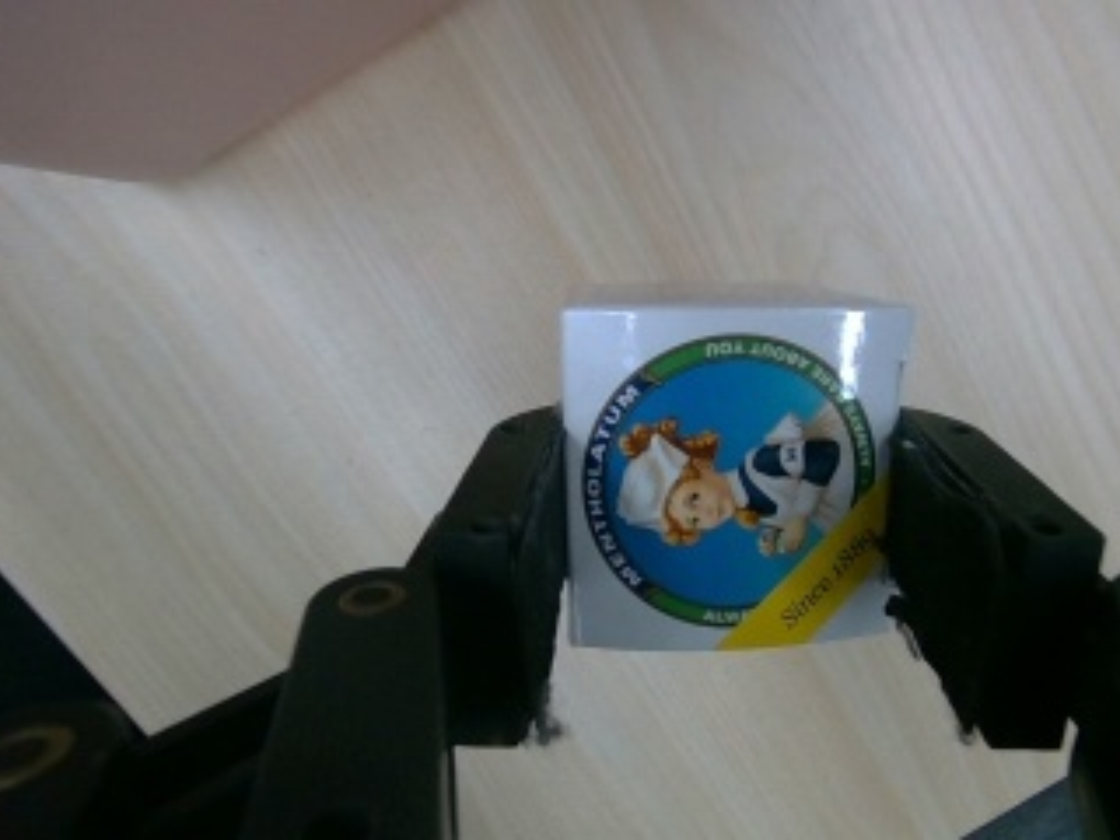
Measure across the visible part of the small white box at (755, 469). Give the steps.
True size ~ 4.0 cm
Endpoints: (568, 469), (887, 469)
Apparent size = 887 - 568 = 319 px
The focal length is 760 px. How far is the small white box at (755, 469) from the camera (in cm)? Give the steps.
Distance = focal length * true size / apparent size = 760 * 4.0 / 319 = 9.5 cm
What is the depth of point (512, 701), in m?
0.076
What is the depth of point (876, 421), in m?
0.095
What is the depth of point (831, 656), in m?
0.253
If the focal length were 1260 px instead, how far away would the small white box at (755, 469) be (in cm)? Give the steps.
Distance = focal length * true size / apparent size = 1260 * 4.0 / 319 = 15.8 cm
